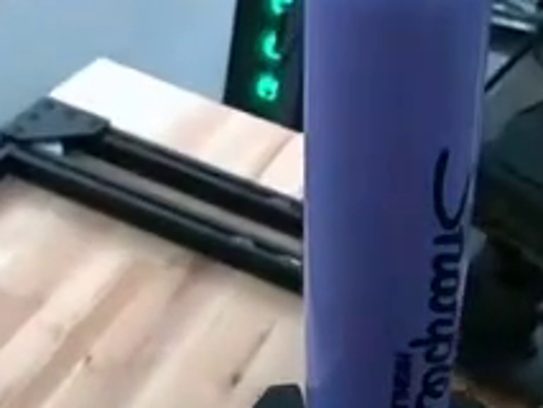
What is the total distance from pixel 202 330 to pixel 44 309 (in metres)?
0.100

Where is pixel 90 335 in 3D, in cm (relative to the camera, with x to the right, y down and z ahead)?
(-11.2, 8.2, 51.1)

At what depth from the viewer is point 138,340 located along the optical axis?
0.513 metres

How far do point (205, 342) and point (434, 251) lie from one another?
1.485 ft

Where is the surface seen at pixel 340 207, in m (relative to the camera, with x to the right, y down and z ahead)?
(0.007, 0.001, 0.079)

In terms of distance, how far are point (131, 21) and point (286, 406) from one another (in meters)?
2.715

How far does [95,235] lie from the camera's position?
23.01 inches

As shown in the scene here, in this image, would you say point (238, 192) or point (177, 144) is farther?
point (177, 144)

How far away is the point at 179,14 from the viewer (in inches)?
110.71

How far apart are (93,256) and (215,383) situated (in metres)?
0.135

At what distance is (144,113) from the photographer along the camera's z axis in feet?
2.323

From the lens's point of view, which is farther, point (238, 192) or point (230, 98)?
point (230, 98)

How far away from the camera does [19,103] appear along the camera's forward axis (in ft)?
7.430

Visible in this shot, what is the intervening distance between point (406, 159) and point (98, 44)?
258.7 cm

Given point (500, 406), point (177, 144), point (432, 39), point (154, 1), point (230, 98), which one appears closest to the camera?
point (432, 39)

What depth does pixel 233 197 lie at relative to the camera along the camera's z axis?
618 mm

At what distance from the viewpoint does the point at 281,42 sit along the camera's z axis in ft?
6.634

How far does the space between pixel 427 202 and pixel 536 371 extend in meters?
0.474

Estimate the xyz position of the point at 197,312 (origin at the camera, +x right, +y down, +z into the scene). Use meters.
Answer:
(-0.048, 0.072, 0.540)

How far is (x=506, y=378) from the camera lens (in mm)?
511

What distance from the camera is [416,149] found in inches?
2.98

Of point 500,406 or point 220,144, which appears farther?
point 220,144

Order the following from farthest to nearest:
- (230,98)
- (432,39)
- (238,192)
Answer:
(230,98) > (238,192) > (432,39)
